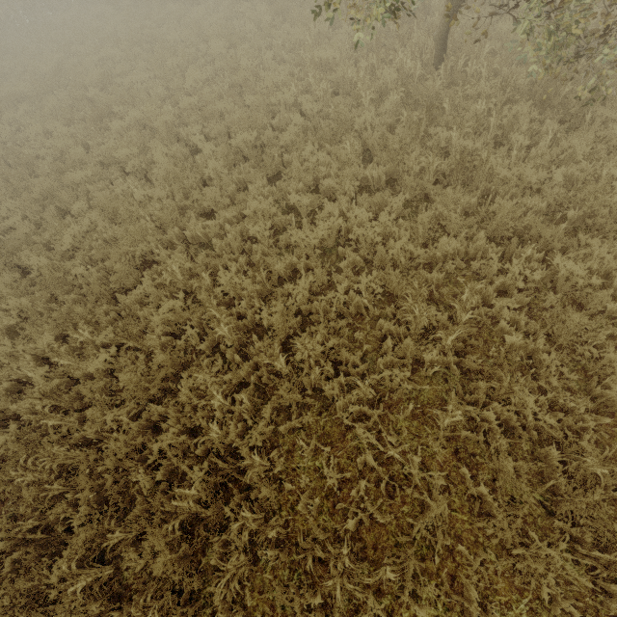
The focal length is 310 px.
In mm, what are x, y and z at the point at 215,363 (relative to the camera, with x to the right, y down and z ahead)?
(-1481, 882, 4910)

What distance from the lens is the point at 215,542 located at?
3.68 meters

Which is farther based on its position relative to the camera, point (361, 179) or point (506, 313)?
point (361, 179)

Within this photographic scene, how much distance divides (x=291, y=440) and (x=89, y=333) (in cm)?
408

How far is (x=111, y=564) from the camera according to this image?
3992mm

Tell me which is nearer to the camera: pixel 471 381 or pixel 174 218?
pixel 471 381

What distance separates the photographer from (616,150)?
5.36 m

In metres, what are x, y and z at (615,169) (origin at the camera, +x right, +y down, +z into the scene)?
(4.91, -2.23, 4.93)

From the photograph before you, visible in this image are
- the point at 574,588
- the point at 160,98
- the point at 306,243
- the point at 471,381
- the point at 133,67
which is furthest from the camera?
the point at 133,67

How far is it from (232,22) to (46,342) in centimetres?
1330

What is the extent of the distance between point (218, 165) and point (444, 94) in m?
5.07

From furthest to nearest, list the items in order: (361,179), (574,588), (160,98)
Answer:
(160,98) > (361,179) > (574,588)

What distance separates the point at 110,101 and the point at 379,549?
44.8ft

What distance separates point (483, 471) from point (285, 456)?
95.7 inches

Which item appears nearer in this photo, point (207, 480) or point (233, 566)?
point (233, 566)

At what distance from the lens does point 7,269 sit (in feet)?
22.4

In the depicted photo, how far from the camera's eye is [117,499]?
14.3 feet

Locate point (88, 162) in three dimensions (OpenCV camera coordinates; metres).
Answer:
(-6.34, -4.21, 8.88)

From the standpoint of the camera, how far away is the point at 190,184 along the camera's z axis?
24.0 feet

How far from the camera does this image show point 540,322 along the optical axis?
4207 mm

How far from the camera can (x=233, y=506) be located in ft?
12.2

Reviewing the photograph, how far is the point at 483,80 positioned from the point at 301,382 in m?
7.55

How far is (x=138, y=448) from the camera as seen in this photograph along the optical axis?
4.68 meters
